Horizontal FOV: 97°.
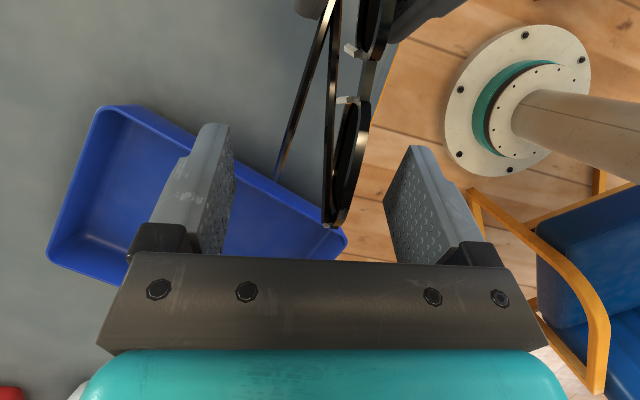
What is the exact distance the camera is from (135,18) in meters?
0.212

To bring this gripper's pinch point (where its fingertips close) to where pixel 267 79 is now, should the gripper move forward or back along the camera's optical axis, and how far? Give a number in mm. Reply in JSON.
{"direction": "forward", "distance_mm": 109}

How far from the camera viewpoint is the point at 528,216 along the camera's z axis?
1342 mm

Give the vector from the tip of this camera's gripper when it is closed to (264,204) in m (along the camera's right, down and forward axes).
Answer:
(-0.056, 0.019, 0.161)

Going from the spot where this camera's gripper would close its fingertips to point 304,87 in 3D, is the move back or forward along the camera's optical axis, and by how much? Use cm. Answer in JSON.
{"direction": "back", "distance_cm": 2.1}

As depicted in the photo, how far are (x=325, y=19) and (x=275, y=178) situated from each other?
80 millimetres

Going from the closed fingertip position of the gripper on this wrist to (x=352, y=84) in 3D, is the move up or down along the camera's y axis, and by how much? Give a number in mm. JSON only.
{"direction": "up", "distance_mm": 86}

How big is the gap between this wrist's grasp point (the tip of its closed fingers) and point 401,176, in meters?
0.038

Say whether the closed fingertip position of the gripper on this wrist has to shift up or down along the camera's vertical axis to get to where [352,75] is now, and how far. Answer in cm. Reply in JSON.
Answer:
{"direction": "up", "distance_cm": 9.3}

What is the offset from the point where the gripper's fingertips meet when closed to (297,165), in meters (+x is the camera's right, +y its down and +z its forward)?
(-0.021, -0.019, 0.147)

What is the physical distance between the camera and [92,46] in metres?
0.218

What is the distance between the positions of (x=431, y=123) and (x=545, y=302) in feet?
2.602

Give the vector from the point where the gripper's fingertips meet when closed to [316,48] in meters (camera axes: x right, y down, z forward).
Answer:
(0.000, -0.041, -0.027)

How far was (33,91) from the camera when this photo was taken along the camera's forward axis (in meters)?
0.229

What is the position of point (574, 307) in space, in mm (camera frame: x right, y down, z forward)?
(857, 362, 948)

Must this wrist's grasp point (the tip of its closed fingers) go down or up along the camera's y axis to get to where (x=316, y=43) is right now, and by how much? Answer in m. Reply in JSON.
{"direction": "up", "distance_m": 0.042}

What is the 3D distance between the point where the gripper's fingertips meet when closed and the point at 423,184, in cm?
4.8

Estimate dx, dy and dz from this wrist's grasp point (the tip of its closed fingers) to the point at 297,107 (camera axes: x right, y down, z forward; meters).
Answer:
(-0.008, -0.022, -0.018)

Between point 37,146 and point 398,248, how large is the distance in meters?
0.319

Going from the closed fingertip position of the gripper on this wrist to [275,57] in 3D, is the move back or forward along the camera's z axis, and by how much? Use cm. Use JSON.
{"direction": "forward", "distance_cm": 10.2}
